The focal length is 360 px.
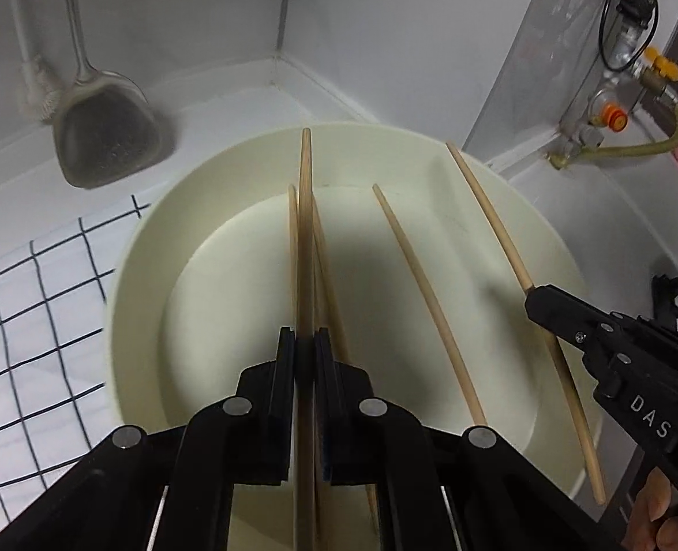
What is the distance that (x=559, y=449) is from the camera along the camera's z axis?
17.3 cm

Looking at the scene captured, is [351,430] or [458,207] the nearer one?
[351,430]

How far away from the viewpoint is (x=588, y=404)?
16.2 centimetres

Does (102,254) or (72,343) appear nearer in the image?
(72,343)

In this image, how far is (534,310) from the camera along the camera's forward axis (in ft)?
0.535

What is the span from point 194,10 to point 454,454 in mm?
401

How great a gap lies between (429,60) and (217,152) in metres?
0.183

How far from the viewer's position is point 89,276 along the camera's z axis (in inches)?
8.42

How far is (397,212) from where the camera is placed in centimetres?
27.9

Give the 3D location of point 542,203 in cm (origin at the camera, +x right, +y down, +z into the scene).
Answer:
(25.8, -8.4, 38.5)

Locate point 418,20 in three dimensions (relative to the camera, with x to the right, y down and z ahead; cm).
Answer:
(6.9, -20.1, 22.4)

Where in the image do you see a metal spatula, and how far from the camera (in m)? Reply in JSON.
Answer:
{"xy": [108, 135], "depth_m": 0.228}

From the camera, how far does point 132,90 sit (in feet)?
0.747

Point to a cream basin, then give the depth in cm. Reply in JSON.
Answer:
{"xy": [142, 267], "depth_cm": 16.7}

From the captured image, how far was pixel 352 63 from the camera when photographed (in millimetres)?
304

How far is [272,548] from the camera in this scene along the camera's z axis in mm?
132

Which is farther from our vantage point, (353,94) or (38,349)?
(353,94)

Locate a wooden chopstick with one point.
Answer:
[305,210]

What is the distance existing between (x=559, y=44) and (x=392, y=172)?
0.682 feet

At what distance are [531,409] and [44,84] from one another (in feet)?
1.585
